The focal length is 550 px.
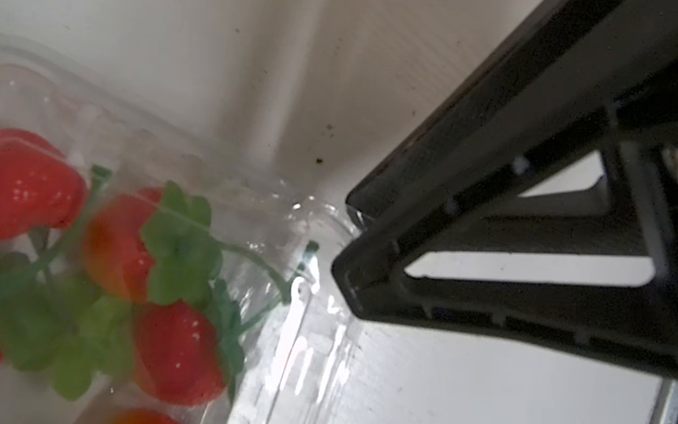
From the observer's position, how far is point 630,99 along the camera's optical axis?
8.8 centimetres

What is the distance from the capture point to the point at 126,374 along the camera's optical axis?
12.6 centimetres

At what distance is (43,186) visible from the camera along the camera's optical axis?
116 millimetres

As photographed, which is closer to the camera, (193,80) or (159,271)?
(159,271)

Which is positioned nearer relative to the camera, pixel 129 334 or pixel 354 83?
pixel 129 334

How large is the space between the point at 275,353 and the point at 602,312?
8.6 centimetres

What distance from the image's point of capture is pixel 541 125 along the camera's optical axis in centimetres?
9.1

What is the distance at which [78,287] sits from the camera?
0.120m

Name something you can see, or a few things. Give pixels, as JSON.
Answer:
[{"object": "clear container", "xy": [297, 378]}]

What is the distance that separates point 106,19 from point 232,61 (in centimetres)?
3.4

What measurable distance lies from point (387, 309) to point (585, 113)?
5.1 centimetres

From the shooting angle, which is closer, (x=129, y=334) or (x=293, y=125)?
(x=129, y=334)

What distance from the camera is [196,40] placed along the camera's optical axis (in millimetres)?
147

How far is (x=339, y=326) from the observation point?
0.540 ft

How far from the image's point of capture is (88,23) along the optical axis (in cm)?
13.5

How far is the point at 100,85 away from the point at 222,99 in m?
0.032

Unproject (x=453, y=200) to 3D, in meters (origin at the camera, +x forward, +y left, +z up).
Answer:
(0.101, -0.021, 0.002)

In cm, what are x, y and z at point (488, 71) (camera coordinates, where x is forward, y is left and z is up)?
(13.3, -3.6, 3.2)
